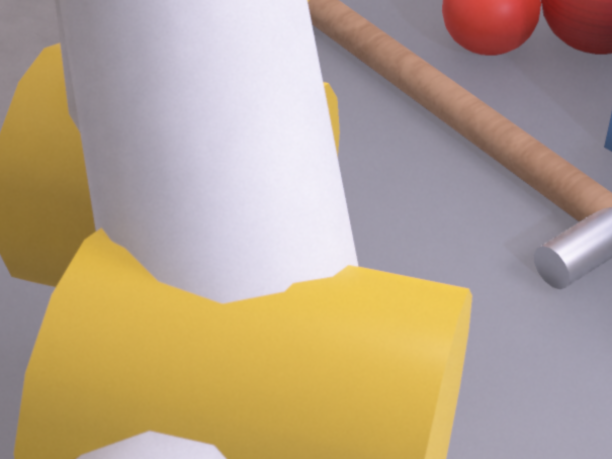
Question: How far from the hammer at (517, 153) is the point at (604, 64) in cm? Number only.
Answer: 14.1

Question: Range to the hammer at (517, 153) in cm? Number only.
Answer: 71.9

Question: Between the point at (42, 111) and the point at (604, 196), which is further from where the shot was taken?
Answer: point at (604, 196)

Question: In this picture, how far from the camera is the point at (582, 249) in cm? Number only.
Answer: 65.7

